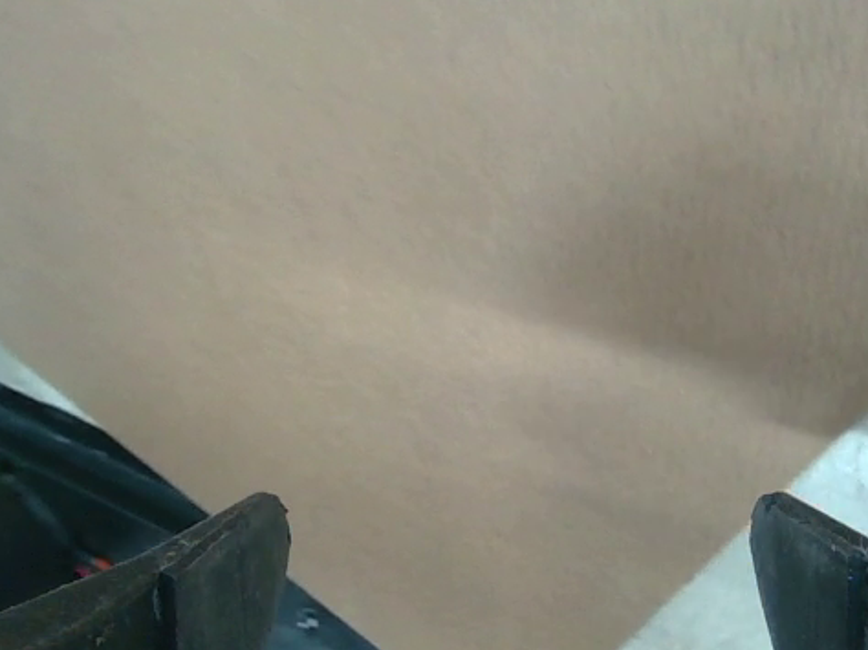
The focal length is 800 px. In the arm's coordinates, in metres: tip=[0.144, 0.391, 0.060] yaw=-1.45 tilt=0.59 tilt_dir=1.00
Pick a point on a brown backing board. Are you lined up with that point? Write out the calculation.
Brown backing board: at (477, 259)
Where the gripper would land: (615, 401)
Gap right in the picture ≈ -0.035 m
Gap up in the picture ≈ 0.029 m
Picture right, in the arm's axes = (cos(yaw), sin(yaw)) = (cos(-1.45), sin(-1.45)) = (0.121, -0.993)
Picture up, in the arm's axes = (-sin(yaw), cos(yaw)) = (0.993, 0.121)
Move = gap right × picture right + gap up × picture up = -0.035 × (0.121, -0.993) + 0.029 × (0.993, 0.121) = (0.025, 0.038) m
Target = tip + move = (0.144, 0.391) + (0.025, 0.038) = (0.169, 0.429) m
Distance to move = √(0.025² + 0.038²) = 0.045 m
Lined up (within 0.02 m)? 0.045 ≥ 0.02, so no
